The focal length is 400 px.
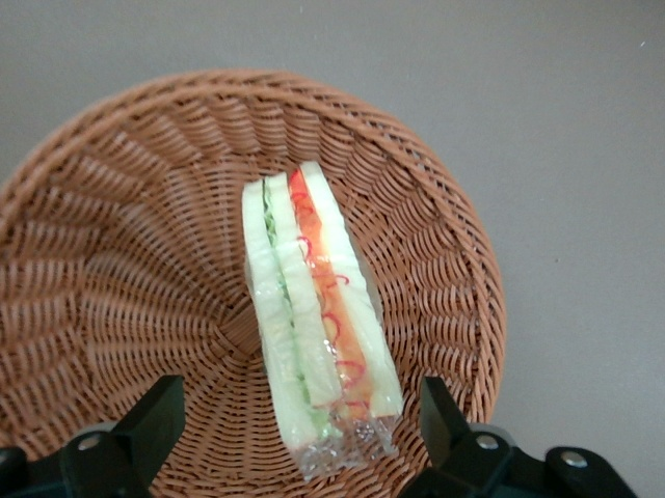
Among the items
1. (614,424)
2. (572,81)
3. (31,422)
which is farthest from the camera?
(614,424)

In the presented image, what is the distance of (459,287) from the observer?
0.233 meters

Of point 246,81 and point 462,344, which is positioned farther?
point 462,344

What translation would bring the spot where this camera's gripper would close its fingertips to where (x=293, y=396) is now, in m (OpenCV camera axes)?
(-0.003, 0.000, -0.016)

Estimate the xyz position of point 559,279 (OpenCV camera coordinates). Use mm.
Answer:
(161, 18, 288)

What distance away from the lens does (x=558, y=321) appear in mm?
291

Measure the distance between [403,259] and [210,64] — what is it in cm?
17.7

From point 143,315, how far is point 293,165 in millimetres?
134

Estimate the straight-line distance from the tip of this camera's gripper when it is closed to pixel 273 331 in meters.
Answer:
0.025

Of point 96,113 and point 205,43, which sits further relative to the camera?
point 205,43

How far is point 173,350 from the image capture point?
258mm

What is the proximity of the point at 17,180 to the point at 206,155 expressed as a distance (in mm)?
96

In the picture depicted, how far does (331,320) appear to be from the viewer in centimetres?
16.5

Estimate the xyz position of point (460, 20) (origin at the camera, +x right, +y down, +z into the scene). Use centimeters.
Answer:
(8.4, -15.7, 26.7)

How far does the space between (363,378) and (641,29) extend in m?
0.310

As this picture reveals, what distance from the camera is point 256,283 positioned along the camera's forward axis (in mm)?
182

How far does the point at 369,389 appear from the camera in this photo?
150mm

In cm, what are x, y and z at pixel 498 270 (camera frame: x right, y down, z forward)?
(9.0, 0.9, 22.1)

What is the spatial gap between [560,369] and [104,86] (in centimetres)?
36.8

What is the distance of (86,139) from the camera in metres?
0.203

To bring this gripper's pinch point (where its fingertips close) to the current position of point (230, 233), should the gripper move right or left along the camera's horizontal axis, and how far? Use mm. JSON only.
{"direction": "left", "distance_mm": 54}

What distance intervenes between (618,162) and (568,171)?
0.038 m

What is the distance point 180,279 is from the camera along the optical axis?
25.4 cm

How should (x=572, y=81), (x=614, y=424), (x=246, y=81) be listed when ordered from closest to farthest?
(x=246, y=81)
(x=572, y=81)
(x=614, y=424)

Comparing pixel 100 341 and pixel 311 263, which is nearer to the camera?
pixel 311 263

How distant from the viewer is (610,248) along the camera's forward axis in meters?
0.289

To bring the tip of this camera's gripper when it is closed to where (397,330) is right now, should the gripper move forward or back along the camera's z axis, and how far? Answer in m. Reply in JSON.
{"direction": "forward", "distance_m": 0.101}
